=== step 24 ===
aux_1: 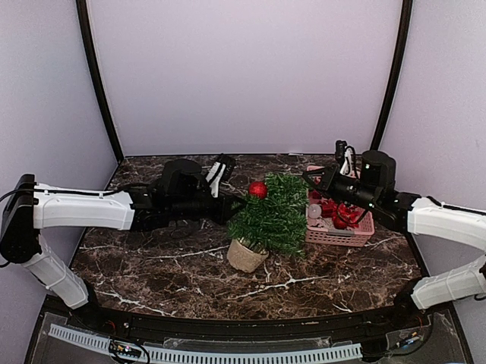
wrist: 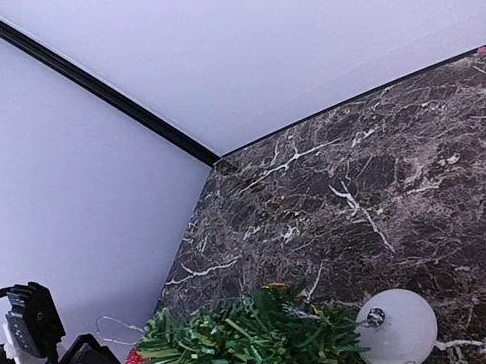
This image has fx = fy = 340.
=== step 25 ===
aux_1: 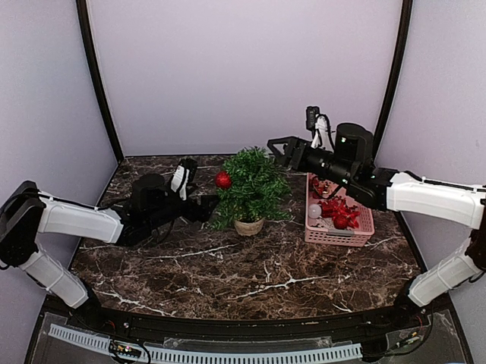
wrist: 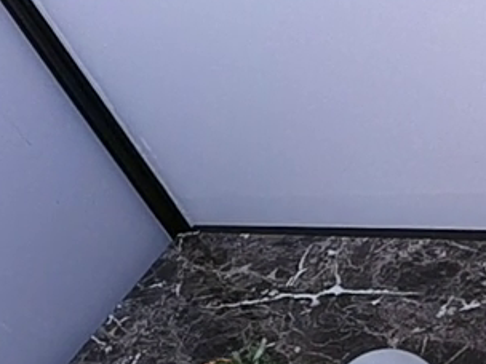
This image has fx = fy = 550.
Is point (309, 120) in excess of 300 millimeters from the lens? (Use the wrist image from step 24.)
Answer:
Yes
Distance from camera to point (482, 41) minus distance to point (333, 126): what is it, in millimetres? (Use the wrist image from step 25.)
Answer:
-168 millimeters
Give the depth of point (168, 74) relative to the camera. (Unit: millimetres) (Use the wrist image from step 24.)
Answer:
722 millimeters
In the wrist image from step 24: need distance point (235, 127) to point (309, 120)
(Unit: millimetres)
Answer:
230 millimeters
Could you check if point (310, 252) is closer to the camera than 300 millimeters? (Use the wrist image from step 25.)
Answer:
No
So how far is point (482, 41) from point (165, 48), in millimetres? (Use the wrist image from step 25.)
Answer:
389 millimeters
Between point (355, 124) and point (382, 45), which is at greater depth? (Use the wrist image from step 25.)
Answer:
Point (355, 124)
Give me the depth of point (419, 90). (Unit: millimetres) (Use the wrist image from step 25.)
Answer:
517 millimeters
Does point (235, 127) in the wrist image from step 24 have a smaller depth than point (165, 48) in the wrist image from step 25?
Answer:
No
